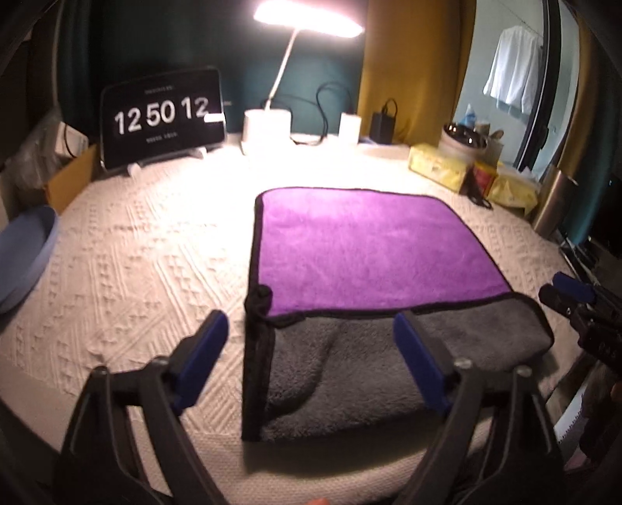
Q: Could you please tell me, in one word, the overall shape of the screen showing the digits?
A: Rectangular
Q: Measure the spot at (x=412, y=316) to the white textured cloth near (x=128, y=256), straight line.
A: 0.253 metres
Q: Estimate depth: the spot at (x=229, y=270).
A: 0.205 metres
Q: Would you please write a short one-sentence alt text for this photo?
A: A partly folded purple and grey cloth lies on a white textured tablecloth between dark gripper jaws, with a lit lamp behind it.
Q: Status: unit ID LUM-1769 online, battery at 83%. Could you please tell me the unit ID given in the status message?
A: The unit ID is LUM-1769.
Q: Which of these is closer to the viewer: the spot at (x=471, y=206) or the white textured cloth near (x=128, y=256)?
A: the white textured cloth near (x=128, y=256)
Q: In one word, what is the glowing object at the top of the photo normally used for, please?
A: Lighting
